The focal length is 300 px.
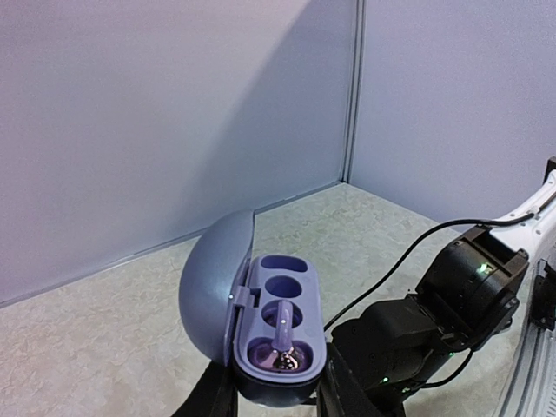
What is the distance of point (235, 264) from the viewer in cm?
8.0

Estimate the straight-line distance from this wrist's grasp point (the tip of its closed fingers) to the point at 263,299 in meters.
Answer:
0.022

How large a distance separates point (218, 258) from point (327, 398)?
2.06 inches

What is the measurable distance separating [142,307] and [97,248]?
0.642 ft

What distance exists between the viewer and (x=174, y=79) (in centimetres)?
55.9

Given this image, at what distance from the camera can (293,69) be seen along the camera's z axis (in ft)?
2.502

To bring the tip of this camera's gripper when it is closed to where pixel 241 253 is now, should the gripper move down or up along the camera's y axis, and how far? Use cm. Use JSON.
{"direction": "up", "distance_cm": 3.9}

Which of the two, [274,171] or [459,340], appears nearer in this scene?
[459,340]

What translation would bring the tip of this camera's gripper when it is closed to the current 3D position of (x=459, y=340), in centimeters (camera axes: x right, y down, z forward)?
(14.6, 5.5, 9.5)

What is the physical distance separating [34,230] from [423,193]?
105.8 centimetres

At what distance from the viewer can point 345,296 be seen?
538 millimetres

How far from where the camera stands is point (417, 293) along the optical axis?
244mm

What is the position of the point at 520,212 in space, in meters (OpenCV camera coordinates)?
(0.243, 0.008, 0.224)

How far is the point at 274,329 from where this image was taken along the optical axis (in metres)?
0.081

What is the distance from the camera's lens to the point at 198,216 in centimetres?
73.2

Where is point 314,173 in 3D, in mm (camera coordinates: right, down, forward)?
(129, -105, 981)

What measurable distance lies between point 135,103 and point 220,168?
27.1 cm

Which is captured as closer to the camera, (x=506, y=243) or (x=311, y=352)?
(x=311, y=352)

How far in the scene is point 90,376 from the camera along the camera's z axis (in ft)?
1.104

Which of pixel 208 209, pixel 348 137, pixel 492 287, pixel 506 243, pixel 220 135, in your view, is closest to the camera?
pixel 492 287

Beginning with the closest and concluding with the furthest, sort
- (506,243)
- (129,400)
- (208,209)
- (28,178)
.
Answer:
(506,243) < (129,400) < (28,178) < (208,209)

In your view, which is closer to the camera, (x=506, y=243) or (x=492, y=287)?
(x=492, y=287)

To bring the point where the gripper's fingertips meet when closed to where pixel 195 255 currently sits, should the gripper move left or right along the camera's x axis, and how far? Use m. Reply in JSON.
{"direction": "left", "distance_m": 0.023}

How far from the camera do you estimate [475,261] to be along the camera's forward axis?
201 mm

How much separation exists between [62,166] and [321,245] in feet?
1.936

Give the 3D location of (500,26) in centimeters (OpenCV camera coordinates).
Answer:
(60.3, -47.7, 53.1)

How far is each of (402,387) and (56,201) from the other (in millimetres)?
633
